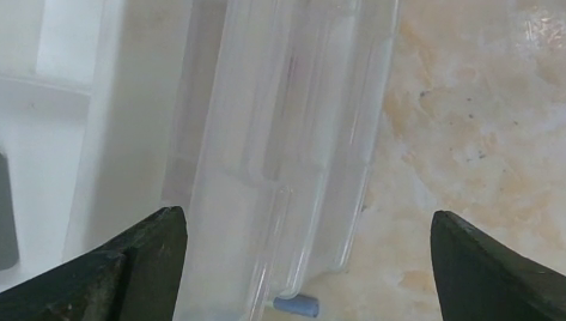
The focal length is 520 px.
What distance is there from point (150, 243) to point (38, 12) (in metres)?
0.108

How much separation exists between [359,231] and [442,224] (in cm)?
20.9

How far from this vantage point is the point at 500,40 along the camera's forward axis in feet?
0.975

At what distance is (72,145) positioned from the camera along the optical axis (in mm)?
172

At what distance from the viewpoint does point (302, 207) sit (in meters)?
0.301

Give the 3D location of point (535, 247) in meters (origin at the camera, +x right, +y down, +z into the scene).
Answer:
(0.145, 0.050, 0.291)

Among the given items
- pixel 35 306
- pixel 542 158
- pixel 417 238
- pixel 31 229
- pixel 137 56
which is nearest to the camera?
pixel 35 306

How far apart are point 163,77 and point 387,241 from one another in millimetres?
223

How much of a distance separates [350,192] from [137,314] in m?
0.245

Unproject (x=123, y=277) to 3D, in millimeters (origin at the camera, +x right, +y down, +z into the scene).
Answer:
(-31, 23, 102)

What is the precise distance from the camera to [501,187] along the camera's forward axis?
29.9 centimetres

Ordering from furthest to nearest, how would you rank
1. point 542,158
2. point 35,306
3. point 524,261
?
point 542,158 > point 524,261 > point 35,306

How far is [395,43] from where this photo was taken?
0.328 meters

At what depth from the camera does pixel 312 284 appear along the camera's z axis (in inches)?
14.19

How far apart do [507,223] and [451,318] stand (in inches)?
7.61

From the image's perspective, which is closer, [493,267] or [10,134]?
[493,267]

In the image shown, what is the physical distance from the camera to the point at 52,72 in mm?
177

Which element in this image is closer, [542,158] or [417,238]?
[542,158]

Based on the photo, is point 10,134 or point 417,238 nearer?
point 10,134

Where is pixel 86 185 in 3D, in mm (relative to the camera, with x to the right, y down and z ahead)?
(-52, 7, 140)

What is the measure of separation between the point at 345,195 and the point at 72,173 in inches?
8.05

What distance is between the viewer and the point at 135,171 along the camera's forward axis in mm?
152

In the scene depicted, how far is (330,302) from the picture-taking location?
13.93 inches
